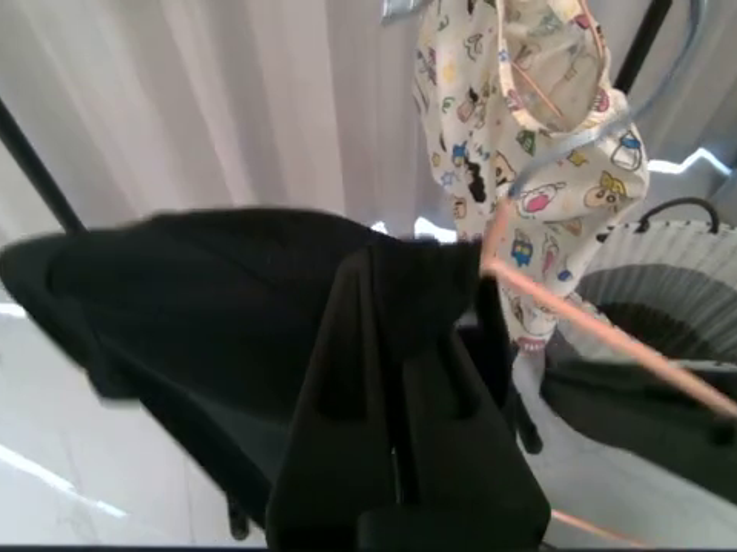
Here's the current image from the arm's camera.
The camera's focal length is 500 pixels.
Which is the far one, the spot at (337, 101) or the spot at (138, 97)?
Between the spot at (138, 97) and the spot at (337, 101), the one that lies farther from the camera is the spot at (337, 101).

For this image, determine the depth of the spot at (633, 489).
From the lens, the spot at (633, 489) is about 3.8 ft away.

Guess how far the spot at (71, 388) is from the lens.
As far as I can tell, the spot at (71, 388) is 4.2 ft from the camera.

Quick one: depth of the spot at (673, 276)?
The spot at (673, 276) is at a depth of 3.9 ft.

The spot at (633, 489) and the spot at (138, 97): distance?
Measured point to point, the spot at (633, 489) and the spot at (138, 97) are 4.8 ft apart.

